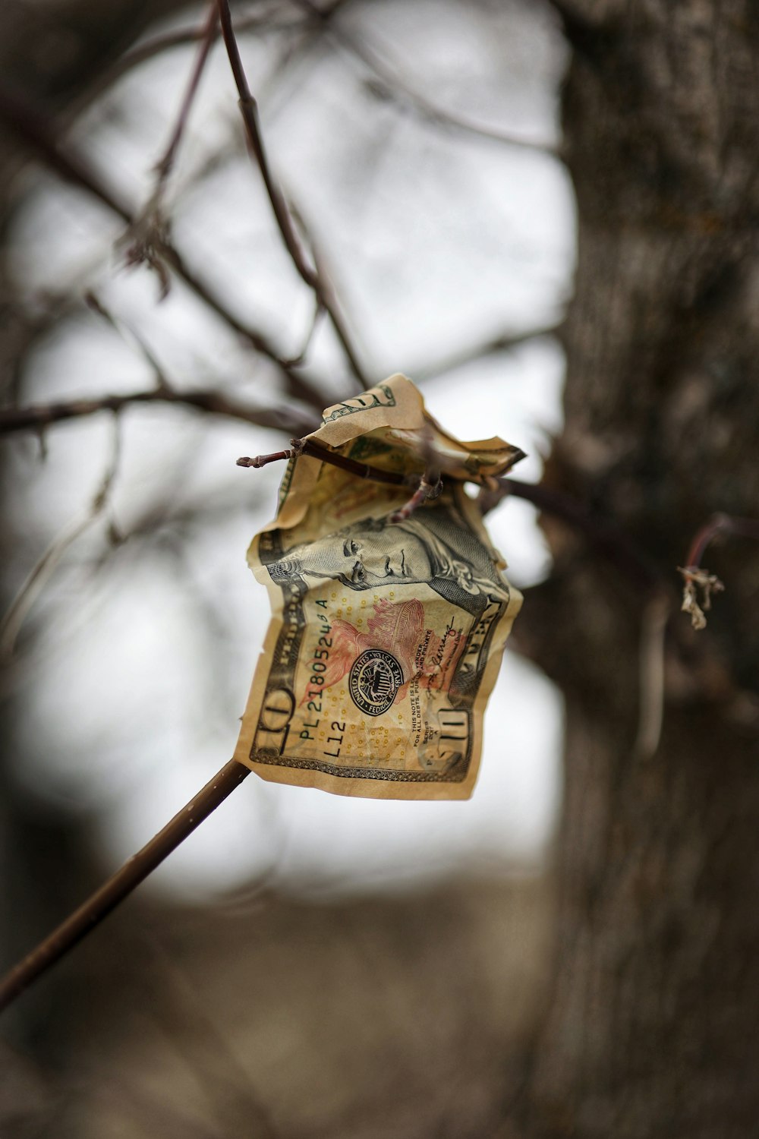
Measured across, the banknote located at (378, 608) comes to 6.4 centimetres.
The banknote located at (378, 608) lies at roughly 21.5 centimetres from the camera.
